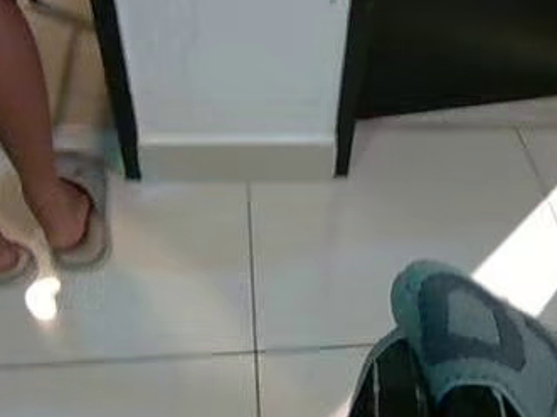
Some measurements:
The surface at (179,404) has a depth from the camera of 37 inches.
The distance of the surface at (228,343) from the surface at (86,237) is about 11 inches.
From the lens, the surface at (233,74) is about 42 inches away.
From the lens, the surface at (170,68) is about 42 inches away.
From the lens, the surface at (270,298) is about 42 inches away.
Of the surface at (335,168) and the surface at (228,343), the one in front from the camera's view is the surface at (228,343).
